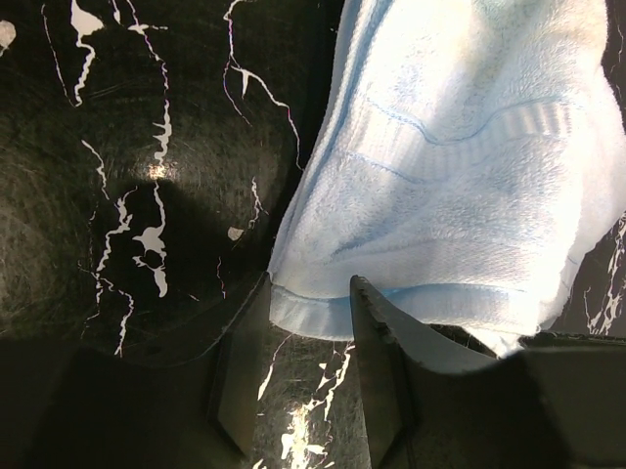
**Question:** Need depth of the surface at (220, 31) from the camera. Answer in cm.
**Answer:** 13.4 cm

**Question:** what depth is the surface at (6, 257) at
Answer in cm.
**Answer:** 11.5 cm

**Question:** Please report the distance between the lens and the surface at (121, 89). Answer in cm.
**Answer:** 12.2 cm

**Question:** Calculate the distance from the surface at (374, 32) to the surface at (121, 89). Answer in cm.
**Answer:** 9.6 cm

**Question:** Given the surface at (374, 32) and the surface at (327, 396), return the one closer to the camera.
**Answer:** the surface at (374, 32)

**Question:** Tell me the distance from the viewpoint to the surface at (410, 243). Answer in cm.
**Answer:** 16.9 cm

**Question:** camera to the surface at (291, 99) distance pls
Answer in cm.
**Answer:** 15.3 cm

